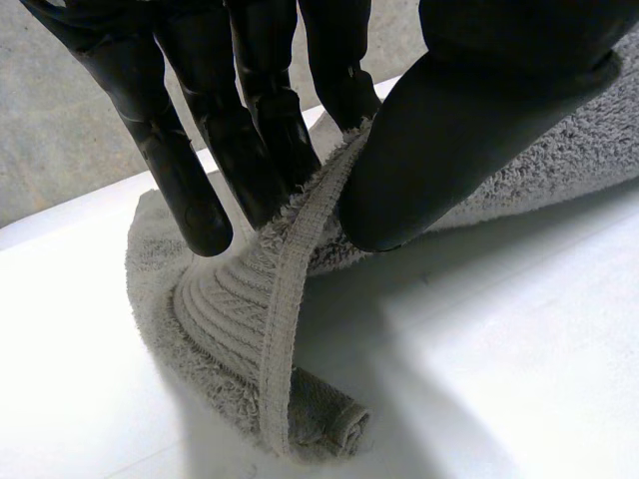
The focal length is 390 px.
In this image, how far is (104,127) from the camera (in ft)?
1.867

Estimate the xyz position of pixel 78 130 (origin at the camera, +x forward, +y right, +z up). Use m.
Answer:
(0.560, -0.349, 0.163)

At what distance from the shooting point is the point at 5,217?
22.56 inches

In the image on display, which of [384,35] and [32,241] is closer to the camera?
[32,241]

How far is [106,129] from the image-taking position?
0.571 meters

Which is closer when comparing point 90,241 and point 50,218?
point 90,241

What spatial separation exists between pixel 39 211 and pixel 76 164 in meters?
0.092

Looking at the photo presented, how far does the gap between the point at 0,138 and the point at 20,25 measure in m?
0.150

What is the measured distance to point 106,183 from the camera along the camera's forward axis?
1.961ft

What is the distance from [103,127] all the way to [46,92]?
3.07 inches

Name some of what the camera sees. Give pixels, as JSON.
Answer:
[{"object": "towel", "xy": [235, 309]}]

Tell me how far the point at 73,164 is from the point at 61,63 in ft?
0.449

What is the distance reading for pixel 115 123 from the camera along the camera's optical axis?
22.51 inches

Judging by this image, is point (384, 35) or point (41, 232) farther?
point (384, 35)

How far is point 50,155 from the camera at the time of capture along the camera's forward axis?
0.561 metres

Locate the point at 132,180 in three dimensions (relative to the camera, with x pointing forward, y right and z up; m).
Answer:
(0.582, -0.281, 0.094)

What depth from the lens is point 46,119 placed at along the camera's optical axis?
543 mm

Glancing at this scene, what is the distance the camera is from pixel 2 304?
32.0cm
